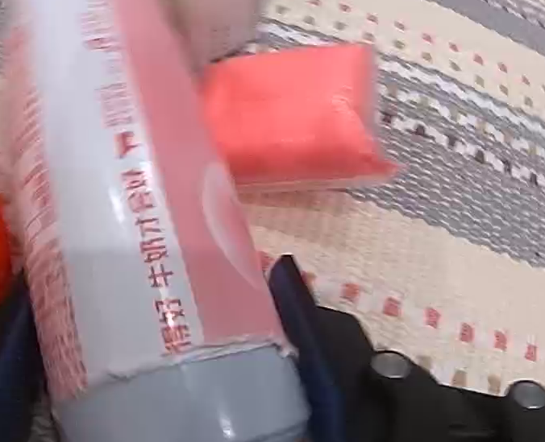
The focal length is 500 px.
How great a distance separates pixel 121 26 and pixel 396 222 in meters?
0.098

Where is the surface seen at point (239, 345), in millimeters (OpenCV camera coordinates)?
(-5, 20, 79)

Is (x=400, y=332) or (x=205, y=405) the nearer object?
(x=205, y=405)

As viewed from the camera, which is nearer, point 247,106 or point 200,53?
point 247,106

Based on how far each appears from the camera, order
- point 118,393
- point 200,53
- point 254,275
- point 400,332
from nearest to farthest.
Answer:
point 118,393 → point 254,275 → point 400,332 → point 200,53

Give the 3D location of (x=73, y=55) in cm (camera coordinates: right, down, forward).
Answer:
(-4.1, -3.5, 9.5)

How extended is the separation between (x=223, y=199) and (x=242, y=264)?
14 mm

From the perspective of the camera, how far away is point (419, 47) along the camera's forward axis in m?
0.199

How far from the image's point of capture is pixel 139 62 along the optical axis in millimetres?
99

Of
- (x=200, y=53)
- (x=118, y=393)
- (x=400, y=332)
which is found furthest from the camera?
(x=200, y=53)

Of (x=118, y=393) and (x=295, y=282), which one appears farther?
(x=295, y=282)

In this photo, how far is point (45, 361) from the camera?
0.081 metres

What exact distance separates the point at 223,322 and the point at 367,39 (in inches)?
6.04

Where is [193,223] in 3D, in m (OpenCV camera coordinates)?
(-0.014, 0.000, 0.088)

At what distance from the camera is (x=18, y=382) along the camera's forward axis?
7.8 cm

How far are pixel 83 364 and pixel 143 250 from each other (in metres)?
0.022

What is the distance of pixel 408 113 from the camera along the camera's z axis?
17.7cm

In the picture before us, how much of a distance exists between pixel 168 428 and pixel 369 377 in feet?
0.114

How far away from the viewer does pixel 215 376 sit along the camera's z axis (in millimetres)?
74

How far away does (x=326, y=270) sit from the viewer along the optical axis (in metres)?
0.138

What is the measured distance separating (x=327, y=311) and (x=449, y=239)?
0.070 m

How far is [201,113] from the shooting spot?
0.107m

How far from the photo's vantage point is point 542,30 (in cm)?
23.6
